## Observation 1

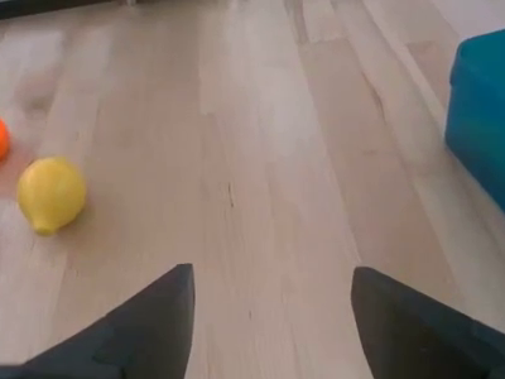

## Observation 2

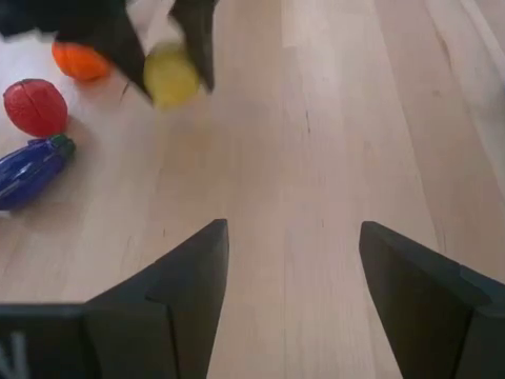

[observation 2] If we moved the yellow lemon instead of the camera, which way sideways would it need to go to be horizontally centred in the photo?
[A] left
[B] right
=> [B] right
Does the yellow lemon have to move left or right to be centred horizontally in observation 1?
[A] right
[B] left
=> [A] right
